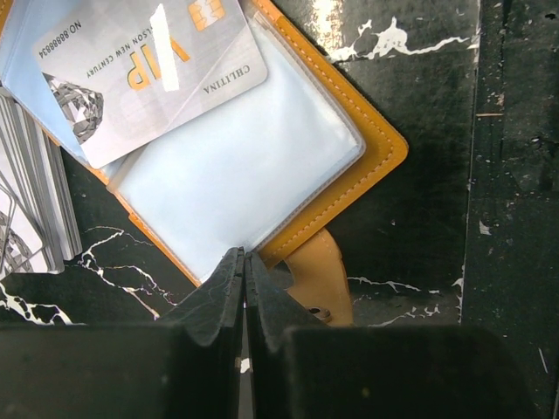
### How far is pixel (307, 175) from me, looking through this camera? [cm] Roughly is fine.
13 cm

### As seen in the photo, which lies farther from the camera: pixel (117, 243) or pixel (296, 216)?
pixel (117, 243)

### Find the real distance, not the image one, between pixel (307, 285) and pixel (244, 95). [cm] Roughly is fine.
7 cm

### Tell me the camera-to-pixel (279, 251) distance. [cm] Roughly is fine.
14 cm

